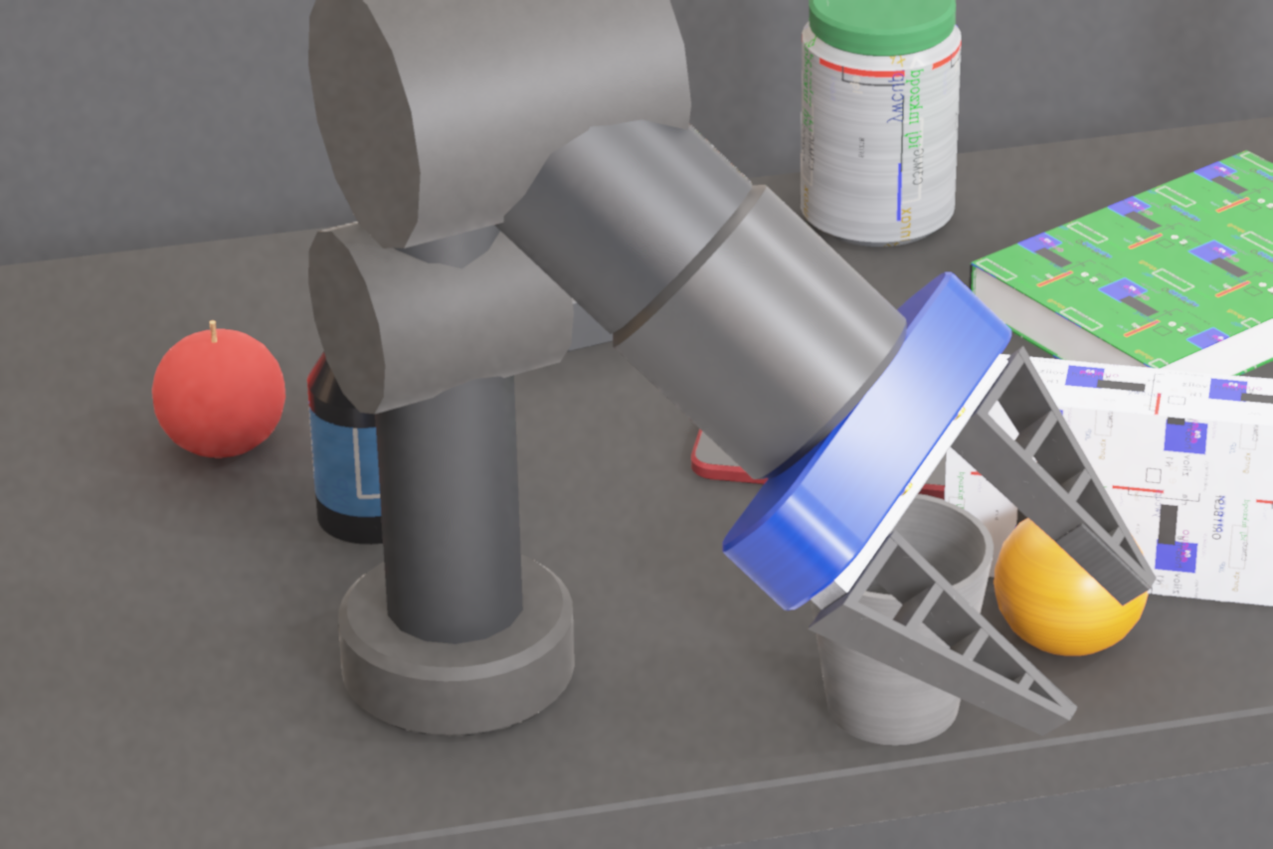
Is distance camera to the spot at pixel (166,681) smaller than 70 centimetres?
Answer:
No
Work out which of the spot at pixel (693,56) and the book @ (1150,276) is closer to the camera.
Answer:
The book @ (1150,276)
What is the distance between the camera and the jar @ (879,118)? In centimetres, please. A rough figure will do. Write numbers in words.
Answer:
One hundred seventy-six centimetres
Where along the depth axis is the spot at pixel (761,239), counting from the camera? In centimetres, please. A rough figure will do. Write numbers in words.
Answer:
Ninety-six centimetres
